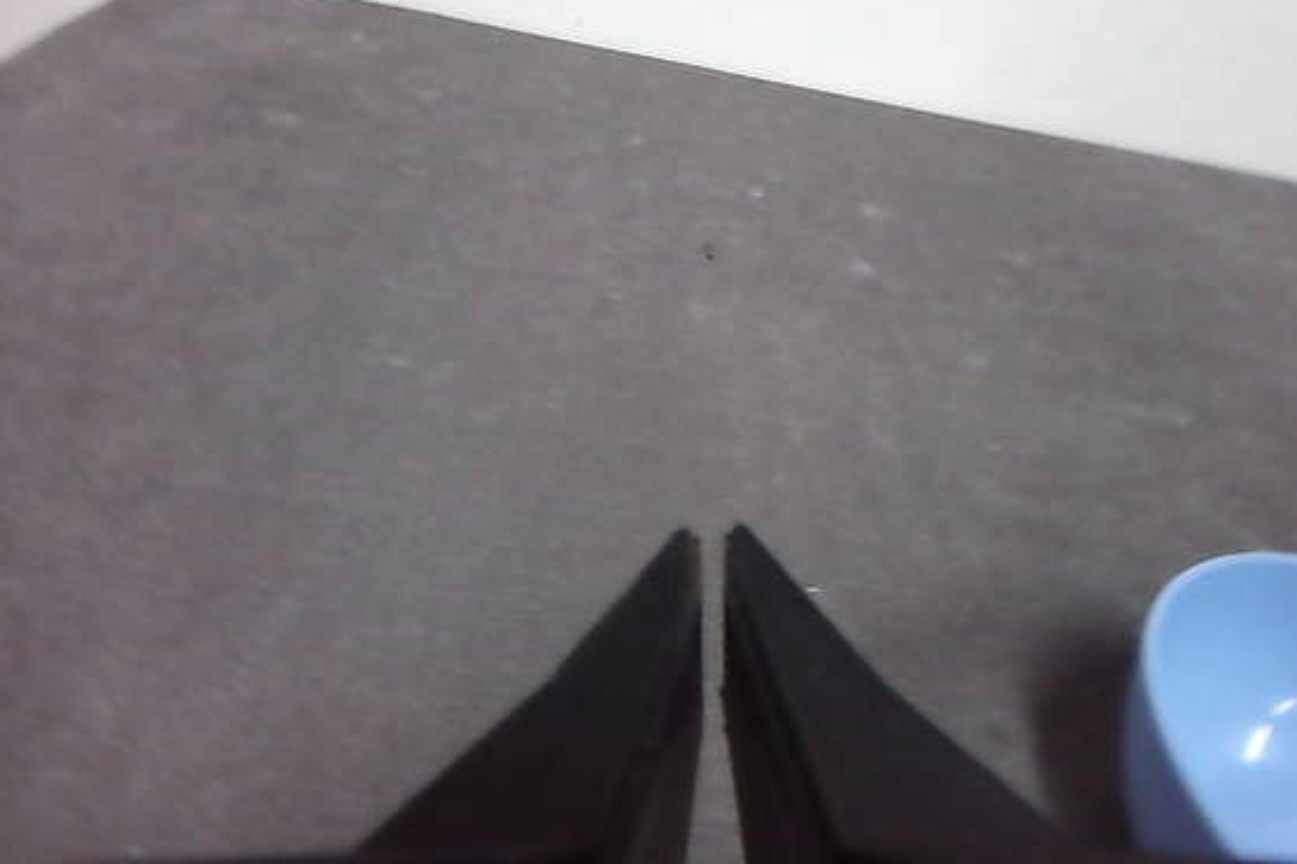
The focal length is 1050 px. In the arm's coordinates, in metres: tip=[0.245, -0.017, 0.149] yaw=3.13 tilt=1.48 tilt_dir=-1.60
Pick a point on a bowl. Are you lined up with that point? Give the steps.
Bowl: pixel (1288, 713)
Where the gripper would land if it went straight down: below the image
Error right in the image ≈ 0.183 m
Error up in the image ≈ 0.113 m
Image right, in the arm's axes = (cos(yaw), sin(yaw)) = (cos(3.13), sin(3.13)) = (-1.000, 0.012)
Image up, in the arm's axes = (-sin(yaw), cos(yaw)) = (-0.012, -1.000)
Move = error right × image right + error up × image up = 0.183 × (-1.000, 0.012) + 0.113 × (-0.012, -1.000) = (-0.184, -0.111) m
New position = tip + move = (0.245, -0.017) + (-0.184, -0.111) = (0.061, -0.128) m
Distance to move = √((-0.184)² + (-0.111)²) = 0.215 m
Lined up (within 0.02 m)? 0.215 ≥ 0.02, so no
